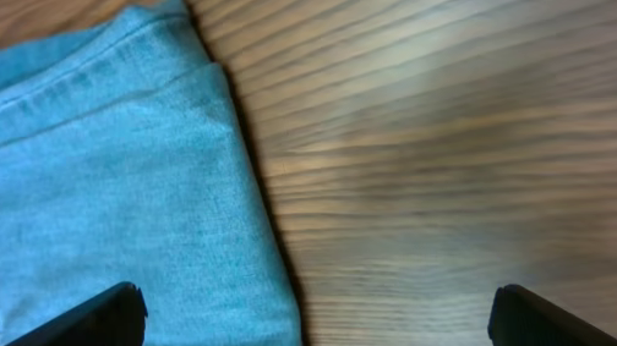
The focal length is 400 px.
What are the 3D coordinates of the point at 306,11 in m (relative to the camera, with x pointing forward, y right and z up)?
(0.195, -0.001, 0.080)

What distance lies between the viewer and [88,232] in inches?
10.29

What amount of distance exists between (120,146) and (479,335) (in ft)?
0.75

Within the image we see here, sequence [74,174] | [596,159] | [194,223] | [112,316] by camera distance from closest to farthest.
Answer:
[112,316], [596,159], [194,223], [74,174]

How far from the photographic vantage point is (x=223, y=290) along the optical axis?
9.03 inches

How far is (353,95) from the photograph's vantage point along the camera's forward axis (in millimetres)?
197

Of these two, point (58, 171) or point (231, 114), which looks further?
point (58, 171)

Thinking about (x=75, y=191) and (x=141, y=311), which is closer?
(x=141, y=311)

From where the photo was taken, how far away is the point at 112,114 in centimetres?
23.1

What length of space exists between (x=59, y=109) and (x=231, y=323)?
0.557 ft

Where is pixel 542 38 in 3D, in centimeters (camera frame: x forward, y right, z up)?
(16.3, 9.9, 5.7)

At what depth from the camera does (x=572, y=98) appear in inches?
6.49

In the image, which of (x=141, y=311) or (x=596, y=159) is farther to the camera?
(x=596, y=159)

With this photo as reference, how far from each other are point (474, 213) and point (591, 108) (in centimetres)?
6.7

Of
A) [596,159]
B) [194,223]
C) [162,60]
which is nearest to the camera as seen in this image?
[596,159]

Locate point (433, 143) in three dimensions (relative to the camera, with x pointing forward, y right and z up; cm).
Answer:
(18.9, 6.0, 1.4)

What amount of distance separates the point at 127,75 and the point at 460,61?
0.568 feet

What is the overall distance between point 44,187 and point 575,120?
0.31m

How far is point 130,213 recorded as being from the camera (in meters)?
0.24

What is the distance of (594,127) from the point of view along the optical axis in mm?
165

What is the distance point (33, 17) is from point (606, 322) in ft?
1.20

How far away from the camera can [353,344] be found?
233 millimetres

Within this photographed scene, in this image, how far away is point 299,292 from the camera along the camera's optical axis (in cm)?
23.7
